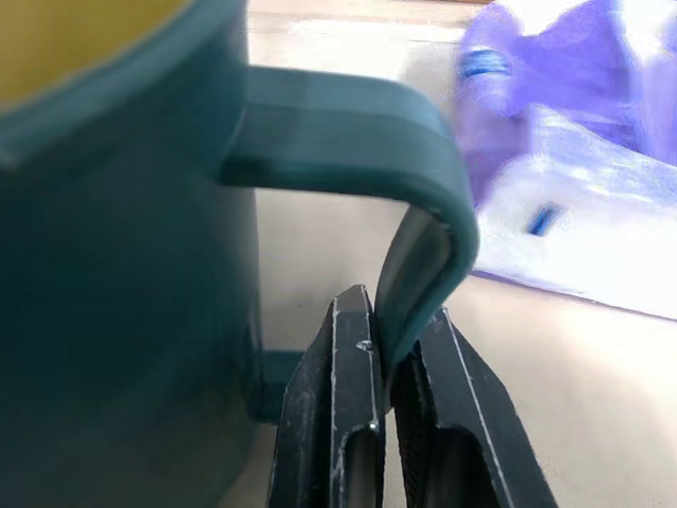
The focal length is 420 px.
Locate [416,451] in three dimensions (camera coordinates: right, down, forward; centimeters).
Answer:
(1.3, 3.1, 6.5)

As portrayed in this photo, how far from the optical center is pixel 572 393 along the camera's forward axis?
0.12 m

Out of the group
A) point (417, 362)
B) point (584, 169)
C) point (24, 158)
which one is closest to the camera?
point (24, 158)

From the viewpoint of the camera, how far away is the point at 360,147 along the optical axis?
0.05 metres

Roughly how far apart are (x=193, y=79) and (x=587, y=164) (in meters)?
0.10

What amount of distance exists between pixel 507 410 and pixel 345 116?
0.05 meters

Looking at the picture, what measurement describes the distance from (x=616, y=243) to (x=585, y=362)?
0.120 ft

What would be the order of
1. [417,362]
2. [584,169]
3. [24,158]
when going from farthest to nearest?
[584,169]
[417,362]
[24,158]

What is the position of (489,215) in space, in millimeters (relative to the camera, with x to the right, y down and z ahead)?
(44, -11, 118)

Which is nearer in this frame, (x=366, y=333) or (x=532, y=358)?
(x=366, y=333)

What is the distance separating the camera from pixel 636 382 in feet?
0.39

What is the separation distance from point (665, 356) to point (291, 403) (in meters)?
0.12

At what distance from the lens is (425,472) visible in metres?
0.06

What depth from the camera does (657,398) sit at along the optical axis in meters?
0.12

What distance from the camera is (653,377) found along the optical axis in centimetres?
12.1

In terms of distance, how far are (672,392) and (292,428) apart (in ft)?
0.39

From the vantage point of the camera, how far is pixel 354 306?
76 millimetres

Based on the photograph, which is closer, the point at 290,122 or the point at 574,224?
the point at 290,122

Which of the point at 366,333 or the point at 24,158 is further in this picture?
the point at 366,333

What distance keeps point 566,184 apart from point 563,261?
0.085 ft

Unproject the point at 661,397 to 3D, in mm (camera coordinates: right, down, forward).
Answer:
(94, 41, 118)

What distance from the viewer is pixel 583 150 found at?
10.4 cm

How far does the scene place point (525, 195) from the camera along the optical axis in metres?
0.11
